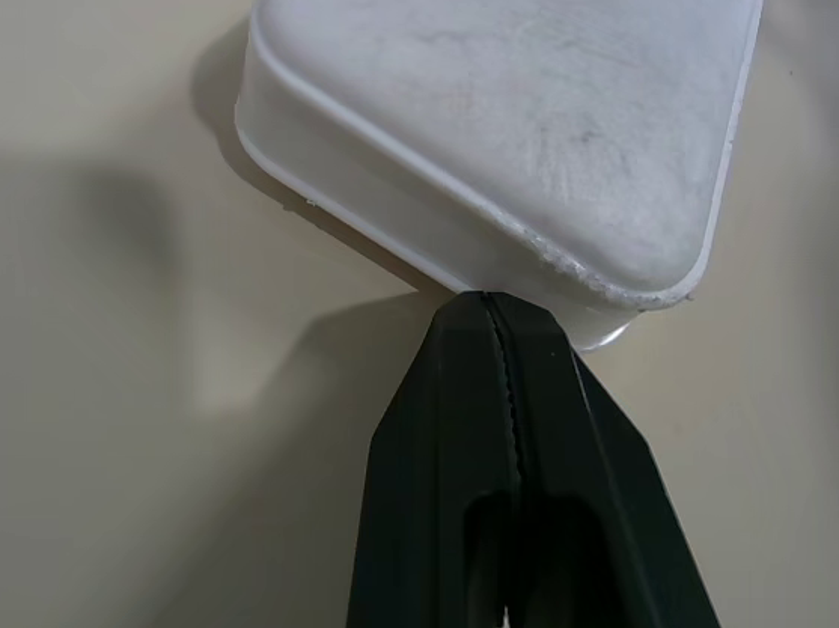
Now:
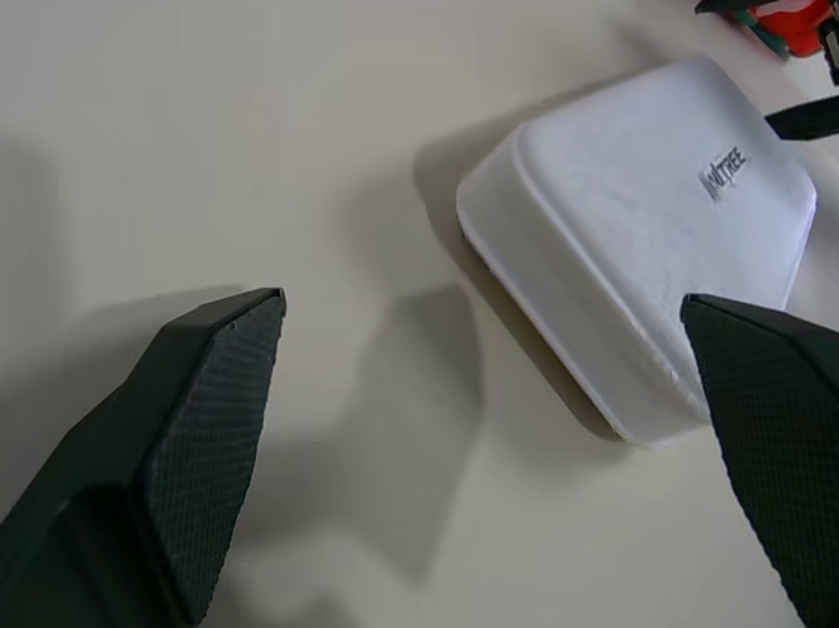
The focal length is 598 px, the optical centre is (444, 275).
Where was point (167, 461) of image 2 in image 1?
on the gripper
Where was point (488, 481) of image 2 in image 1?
hidden
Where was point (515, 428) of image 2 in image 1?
hidden
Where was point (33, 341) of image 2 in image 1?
out of view
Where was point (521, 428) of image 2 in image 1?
hidden
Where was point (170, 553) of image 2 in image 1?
on the gripper
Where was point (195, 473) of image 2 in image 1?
on the gripper
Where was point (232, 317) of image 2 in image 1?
on the gripper
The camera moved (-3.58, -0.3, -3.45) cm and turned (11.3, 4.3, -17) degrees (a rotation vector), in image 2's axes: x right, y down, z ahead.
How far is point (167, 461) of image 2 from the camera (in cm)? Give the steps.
Match in image 1: it moves with the camera, so can't triangulate
Depth by eye: about 6.1 cm
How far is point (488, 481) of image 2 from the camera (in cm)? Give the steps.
Match in image 1: hidden, so can't triangulate
Depth by eye: about 12.7 cm
